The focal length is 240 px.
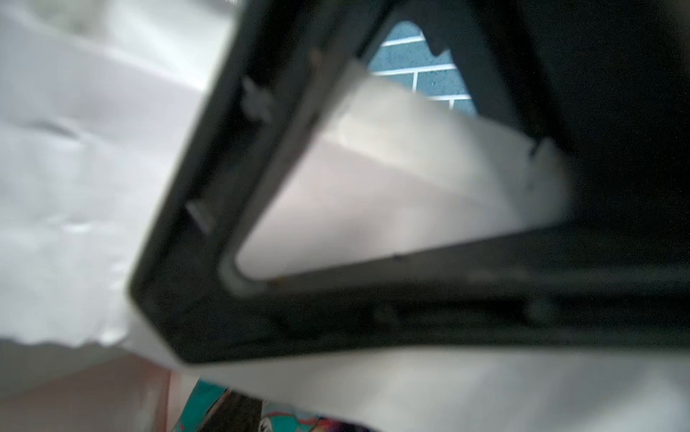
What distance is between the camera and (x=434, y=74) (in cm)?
39.0

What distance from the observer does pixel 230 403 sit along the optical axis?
13.0 centimetres

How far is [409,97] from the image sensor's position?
0.110 feet

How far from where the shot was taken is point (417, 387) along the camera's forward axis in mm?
32

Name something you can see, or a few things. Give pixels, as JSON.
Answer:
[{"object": "teal packet", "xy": [206, 405]}]

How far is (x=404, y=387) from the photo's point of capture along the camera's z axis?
1.27 inches
